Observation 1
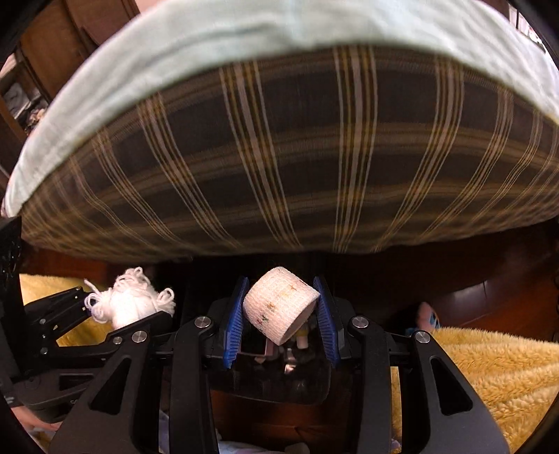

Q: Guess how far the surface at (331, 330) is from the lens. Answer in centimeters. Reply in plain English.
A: Seen from the camera, the surface at (331, 330) lies at a depth of 7.6 cm.
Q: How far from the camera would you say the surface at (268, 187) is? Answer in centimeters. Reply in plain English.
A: Along the camera's viewing axis, the surface at (268, 187) is 9.9 cm out.
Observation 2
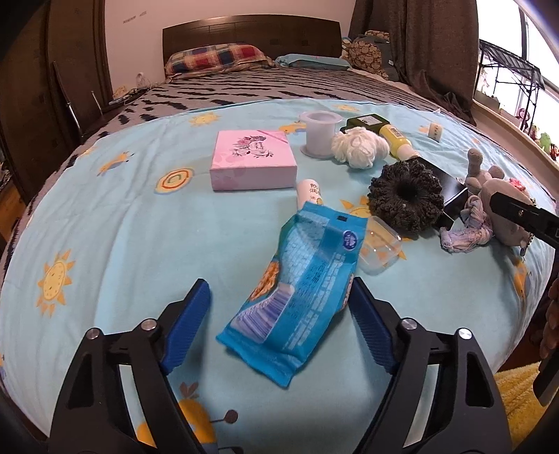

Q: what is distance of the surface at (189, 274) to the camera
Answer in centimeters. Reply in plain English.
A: From where the picture was taken, the surface at (189, 274) is about 12.4 cm away.
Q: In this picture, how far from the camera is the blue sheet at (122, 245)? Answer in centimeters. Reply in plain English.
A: The camera is separated from the blue sheet at (122, 245) by 13.9 cm.
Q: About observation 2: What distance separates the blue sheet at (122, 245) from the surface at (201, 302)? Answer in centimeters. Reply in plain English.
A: The distance separating the blue sheet at (122, 245) and the surface at (201, 302) is roughly 9.8 cm.
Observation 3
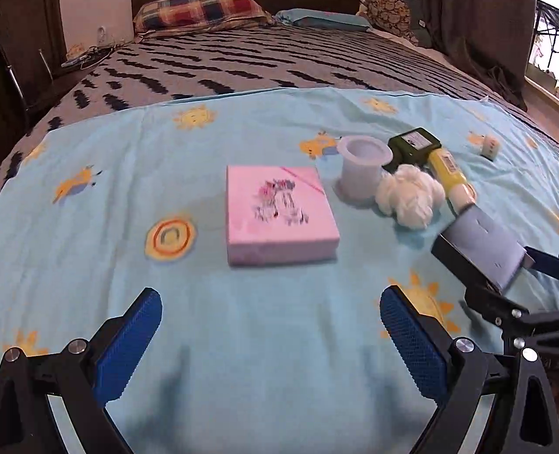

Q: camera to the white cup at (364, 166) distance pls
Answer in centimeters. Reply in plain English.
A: In camera coordinates, the white cup at (364, 166) has a depth of 20.3 cm.
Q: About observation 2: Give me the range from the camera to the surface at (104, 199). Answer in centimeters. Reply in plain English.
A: The depth at the surface at (104, 199) is 18.5 cm.
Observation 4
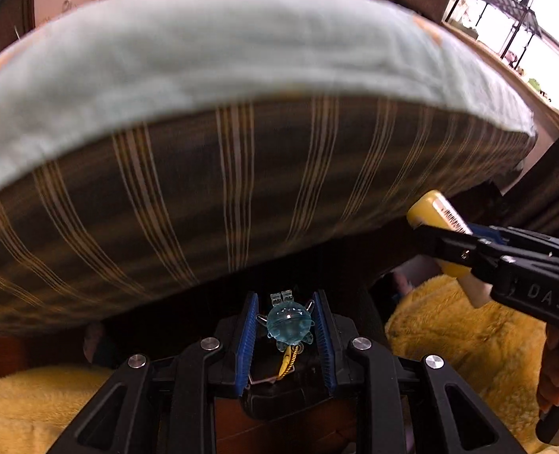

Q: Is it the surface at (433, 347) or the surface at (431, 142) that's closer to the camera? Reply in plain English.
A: Between the surface at (433, 347) and the surface at (431, 142), the lens is nearest to the surface at (431, 142).
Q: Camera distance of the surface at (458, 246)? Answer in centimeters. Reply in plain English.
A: From the look of it, the surface at (458, 246) is 10.3 cm from the camera.
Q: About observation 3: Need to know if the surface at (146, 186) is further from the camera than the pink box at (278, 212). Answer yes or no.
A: yes
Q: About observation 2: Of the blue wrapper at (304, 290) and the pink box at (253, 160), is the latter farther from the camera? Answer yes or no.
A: yes
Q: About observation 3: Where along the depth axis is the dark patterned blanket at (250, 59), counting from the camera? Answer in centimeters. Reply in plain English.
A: The depth at the dark patterned blanket at (250, 59) is 59.1 cm.
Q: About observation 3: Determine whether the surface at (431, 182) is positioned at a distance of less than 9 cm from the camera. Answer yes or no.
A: no
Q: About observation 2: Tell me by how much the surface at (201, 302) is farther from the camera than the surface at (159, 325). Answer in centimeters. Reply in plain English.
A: The surface at (201, 302) sits deeper in the scene than the surface at (159, 325), by 3.2 cm.
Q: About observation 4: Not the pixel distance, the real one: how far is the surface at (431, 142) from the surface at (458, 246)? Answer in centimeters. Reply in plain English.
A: The actual distance between the surface at (431, 142) and the surface at (458, 246) is close to 8.3 cm.
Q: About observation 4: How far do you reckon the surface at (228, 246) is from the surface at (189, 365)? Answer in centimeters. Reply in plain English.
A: The surface at (228, 246) and the surface at (189, 365) are 8.6 cm apart.
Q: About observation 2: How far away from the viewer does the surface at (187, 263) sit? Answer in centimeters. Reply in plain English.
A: The range from the camera to the surface at (187, 263) is 13.0 cm.
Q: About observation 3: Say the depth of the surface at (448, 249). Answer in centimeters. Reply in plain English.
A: The image puts the surface at (448, 249) at a depth of 17.6 cm.
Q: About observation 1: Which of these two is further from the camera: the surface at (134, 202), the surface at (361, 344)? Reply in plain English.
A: Between the surface at (134, 202) and the surface at (361, 344), the greater distance from the camera belongs to the surface at (134, 202).
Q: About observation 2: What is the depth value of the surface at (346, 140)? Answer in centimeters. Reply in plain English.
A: From the look of it, the surface at (346, 140) is 20.3 cm from the camera.
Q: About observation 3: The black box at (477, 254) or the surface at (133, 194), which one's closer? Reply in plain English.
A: Between the surface at (133, 194) and the black box at (477, 254), the one that comes first in depth is the black box at (477, 254).
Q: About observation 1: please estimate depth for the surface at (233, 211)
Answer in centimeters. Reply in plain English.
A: The depth of the surface at (233, 211) is 11.4 cm.
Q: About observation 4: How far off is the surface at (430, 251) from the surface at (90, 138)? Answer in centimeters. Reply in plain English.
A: distance from the surface at (90, 138) to the surface at (430, 251) is roughly 17.0 cm
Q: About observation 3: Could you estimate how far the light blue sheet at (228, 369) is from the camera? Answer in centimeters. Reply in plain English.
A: The distance from the camera to the light blue sheet at (228, 369) is 13.4 cm.
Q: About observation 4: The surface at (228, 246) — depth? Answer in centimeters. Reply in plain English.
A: The z-distance from the camera to the surface at (228, 246) is 14.3 cm.
